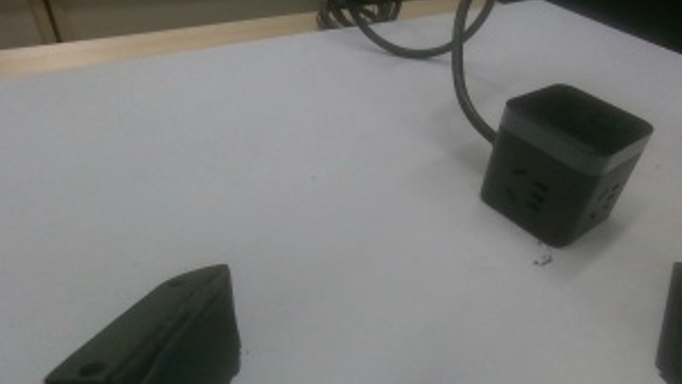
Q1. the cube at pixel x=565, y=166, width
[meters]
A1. 0.074 meters

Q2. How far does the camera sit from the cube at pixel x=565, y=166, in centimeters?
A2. 22.7 centimeters

